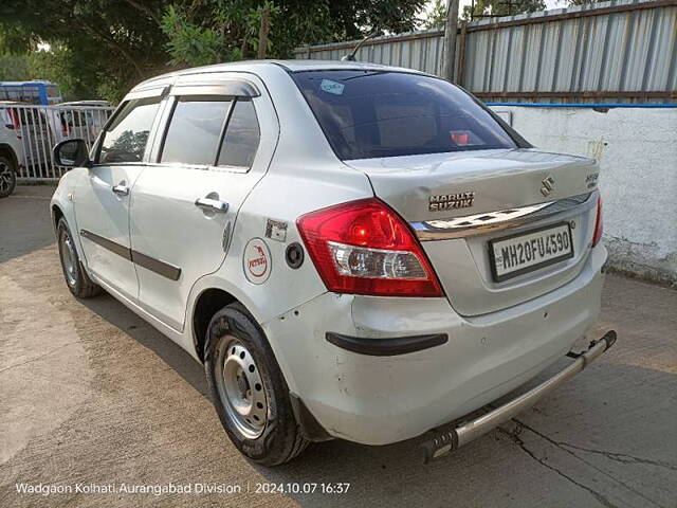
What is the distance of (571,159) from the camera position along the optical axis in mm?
2455

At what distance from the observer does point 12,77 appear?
2704 inches

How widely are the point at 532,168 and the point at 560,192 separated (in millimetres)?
207

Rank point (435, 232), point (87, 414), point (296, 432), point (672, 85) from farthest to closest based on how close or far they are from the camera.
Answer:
point (672, 85) > point (87, 414) > point (296, 432) > point (435, 232)

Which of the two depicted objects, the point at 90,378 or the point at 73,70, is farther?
the point at 73,70

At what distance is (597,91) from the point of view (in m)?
5.65

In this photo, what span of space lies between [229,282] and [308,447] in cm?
89

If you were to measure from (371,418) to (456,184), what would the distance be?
872mm

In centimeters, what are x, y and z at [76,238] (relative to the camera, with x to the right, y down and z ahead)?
(-201, -12, 421)

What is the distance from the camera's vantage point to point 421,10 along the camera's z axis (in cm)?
1574

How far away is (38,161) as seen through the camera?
1142 centimetres

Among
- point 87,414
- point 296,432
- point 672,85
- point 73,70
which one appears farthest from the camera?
point 73,70

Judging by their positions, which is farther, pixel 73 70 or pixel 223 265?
pixel 73 70

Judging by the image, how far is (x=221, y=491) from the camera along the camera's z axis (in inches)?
92.7

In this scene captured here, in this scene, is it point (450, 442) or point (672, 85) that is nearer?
point (450, 442)

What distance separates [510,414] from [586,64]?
483 cm

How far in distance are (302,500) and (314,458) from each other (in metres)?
0.26

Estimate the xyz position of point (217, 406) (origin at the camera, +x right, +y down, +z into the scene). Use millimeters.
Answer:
(-591, 745, 2668)

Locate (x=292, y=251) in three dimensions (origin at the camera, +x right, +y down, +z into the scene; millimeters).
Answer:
(-169, -10, 2008)

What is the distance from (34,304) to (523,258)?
4.10m

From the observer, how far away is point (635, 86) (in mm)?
5340

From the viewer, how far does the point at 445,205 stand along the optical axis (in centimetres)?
191

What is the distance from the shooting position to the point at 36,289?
196 inches
